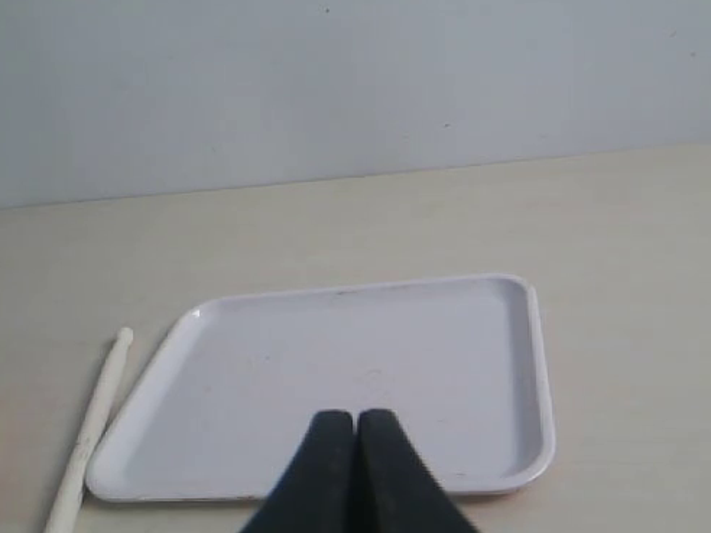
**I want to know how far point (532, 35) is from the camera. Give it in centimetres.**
63 centimetres.

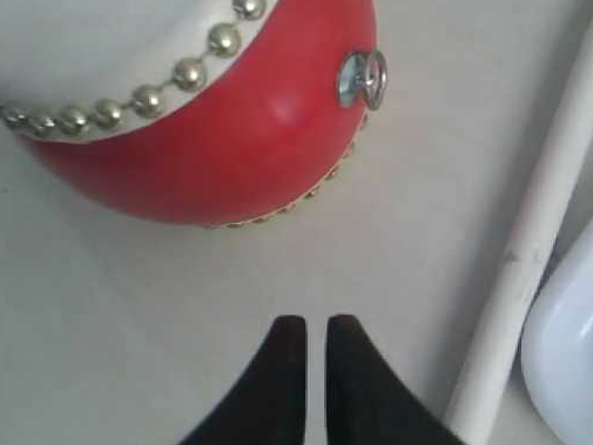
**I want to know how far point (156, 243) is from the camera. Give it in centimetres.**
27 centimetres.

